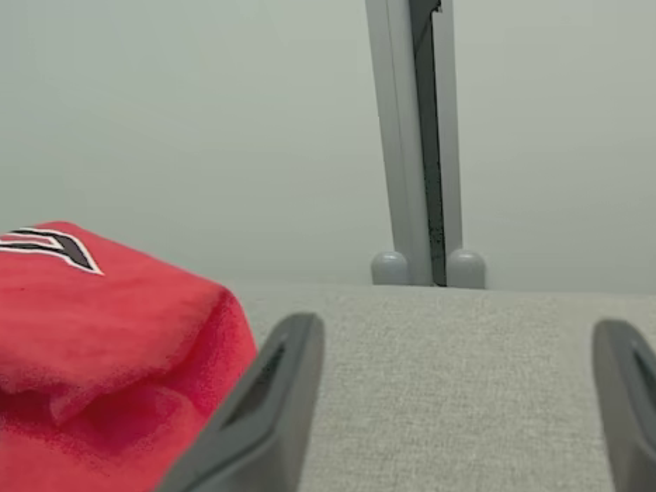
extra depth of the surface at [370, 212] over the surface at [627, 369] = 59.3 centimeters
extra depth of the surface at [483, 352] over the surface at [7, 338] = 11.4 centimeters
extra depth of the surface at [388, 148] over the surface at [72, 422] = 43.8 centimeters
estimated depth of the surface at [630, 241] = 61.2 centimeters
